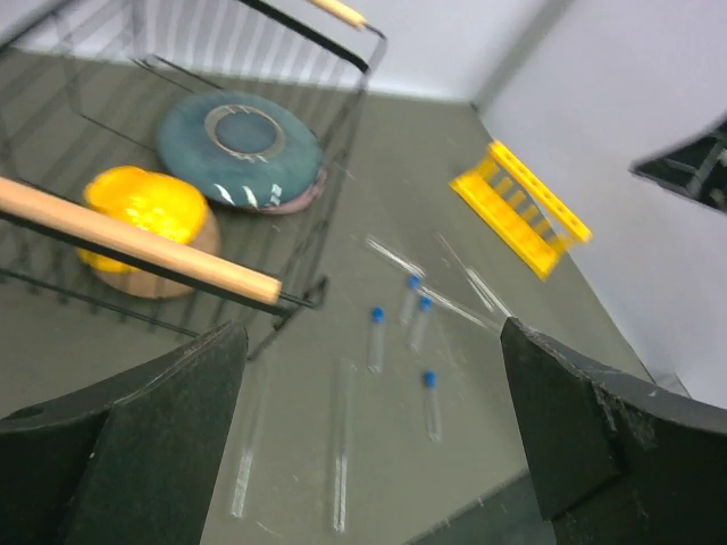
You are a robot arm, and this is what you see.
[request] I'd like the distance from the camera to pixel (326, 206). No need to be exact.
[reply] 65 cm
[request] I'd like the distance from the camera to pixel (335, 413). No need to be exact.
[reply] 49 cm
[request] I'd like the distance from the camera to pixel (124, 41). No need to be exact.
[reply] 61 cm
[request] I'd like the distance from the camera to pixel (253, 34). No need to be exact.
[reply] 70 cm
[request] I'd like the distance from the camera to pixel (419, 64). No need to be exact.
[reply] 90 cm
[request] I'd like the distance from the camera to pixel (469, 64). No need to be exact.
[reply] 96 cm
